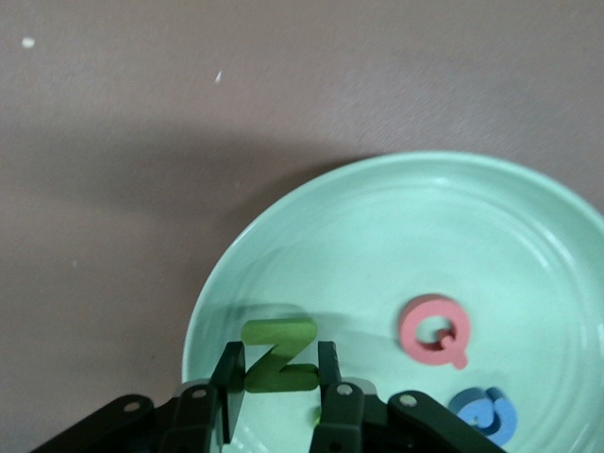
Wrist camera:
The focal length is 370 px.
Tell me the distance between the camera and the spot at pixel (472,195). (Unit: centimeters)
approx. 15.4 cm
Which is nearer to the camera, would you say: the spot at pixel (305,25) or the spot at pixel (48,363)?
the spot at pixel (305,25)
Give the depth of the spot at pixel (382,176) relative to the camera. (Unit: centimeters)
approx. 14.5 cm
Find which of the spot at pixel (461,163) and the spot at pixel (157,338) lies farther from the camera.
the spot at pixel (157,338)
